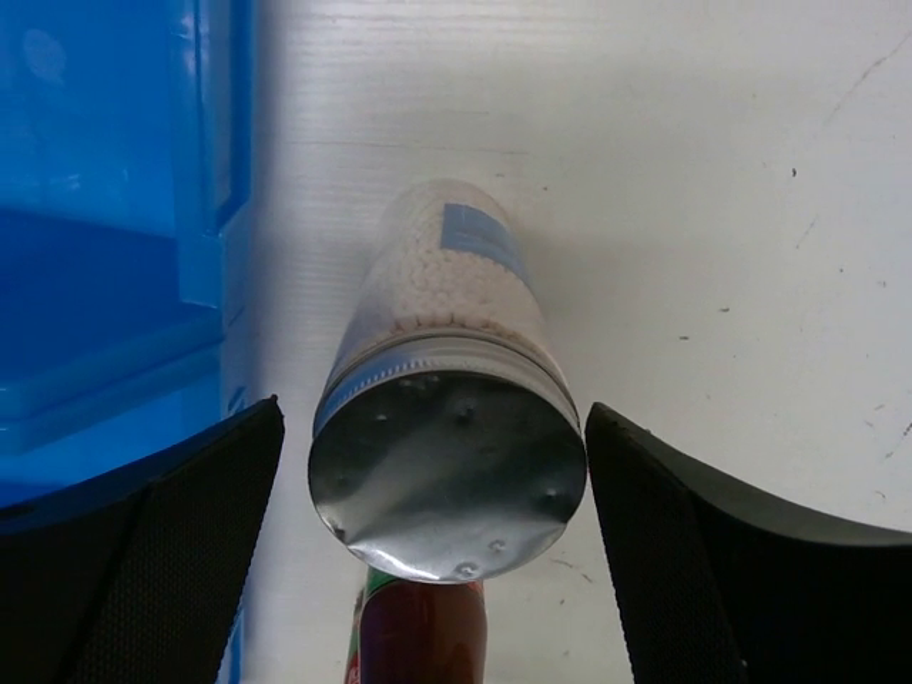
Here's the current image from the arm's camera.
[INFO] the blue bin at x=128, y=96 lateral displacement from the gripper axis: left 12 centimeters
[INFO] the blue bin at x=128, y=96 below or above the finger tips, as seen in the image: above
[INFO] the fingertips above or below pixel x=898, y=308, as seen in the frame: below
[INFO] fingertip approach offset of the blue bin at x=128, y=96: 12 centimeters
